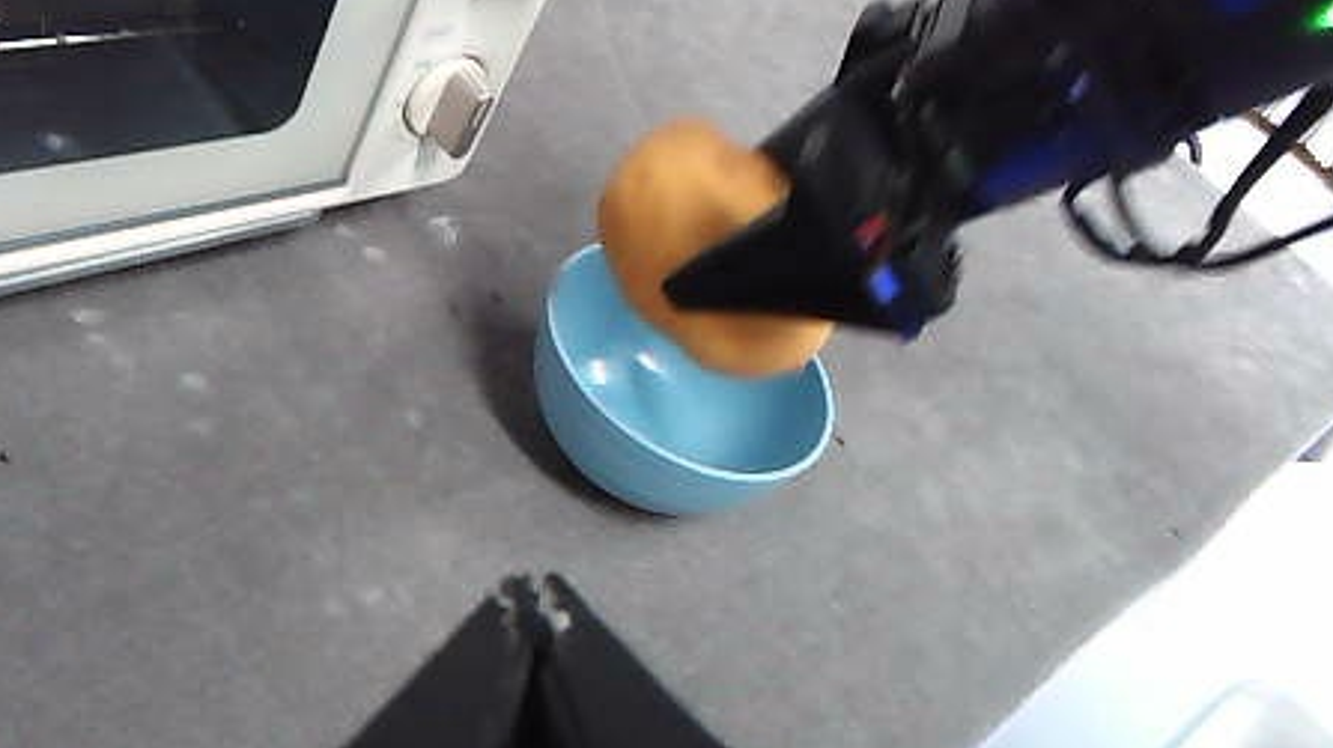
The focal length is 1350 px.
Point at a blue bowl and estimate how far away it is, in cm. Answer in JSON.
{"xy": [651, 463], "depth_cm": 46.7}
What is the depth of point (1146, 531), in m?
0.644
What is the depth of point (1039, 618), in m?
0.573
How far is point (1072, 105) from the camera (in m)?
0.394
